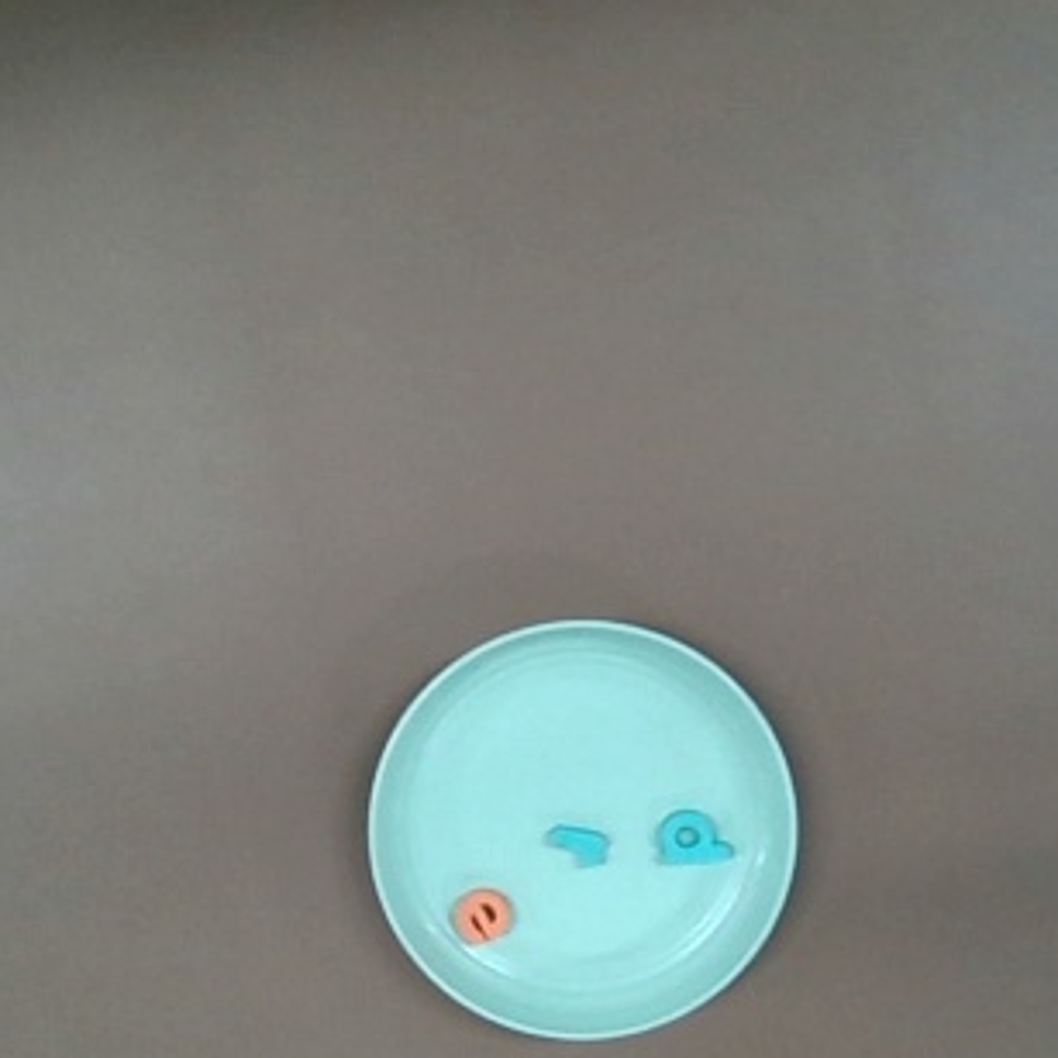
Determine whether the green plate at (587, 773) is narrower than 7.9 centimeters.
Answer: no
